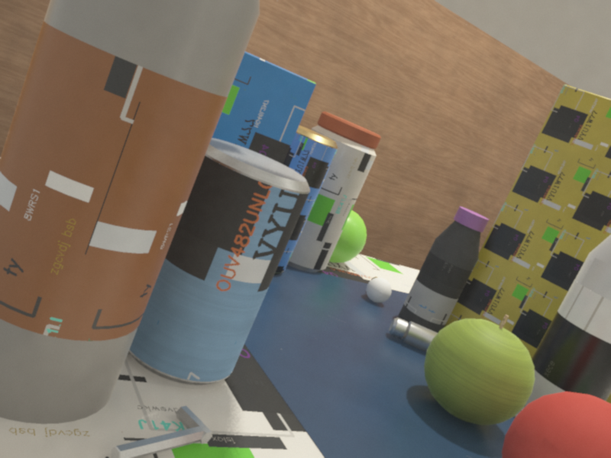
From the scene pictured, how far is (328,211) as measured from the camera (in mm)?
600

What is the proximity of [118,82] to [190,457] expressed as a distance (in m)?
0.163

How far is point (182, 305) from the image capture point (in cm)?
30.9

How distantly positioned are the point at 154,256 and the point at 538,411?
8.72 inches

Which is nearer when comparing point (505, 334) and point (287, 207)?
point (287, 207)

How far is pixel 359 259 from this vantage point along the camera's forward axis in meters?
0.774

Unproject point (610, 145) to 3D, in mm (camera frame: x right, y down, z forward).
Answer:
(264, -72, 528)

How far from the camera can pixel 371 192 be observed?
1070 mm

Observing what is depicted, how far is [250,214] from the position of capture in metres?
0.300

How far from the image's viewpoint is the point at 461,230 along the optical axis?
0.568 metres

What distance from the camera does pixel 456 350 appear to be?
1.339 ft

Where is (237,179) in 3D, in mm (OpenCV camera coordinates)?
(-33, -24, 295)

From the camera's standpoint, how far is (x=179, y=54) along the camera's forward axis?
21.9 cm

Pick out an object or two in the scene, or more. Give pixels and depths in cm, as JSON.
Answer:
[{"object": "bottle", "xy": [444, 272], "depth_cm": 56.8}, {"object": "hex key", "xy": [167, 440], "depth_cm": 26.4}, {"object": "plug", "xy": [412, 333], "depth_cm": 52.6}, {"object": "can", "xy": [218, 265], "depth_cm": 30.4}]

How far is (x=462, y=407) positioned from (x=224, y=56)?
28.6 centimetres

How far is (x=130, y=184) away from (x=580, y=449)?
24.9 cm

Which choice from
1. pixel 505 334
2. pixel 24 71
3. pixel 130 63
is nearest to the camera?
pixel 130 63

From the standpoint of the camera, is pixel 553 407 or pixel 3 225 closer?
pixel 3 225
